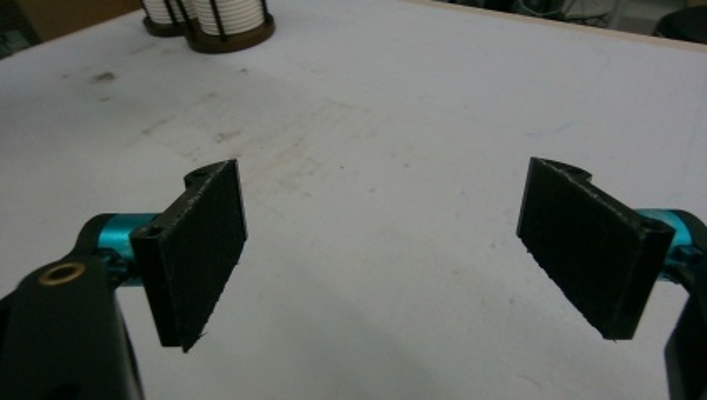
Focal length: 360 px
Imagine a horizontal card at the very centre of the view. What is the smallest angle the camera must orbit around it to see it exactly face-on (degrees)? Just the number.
44
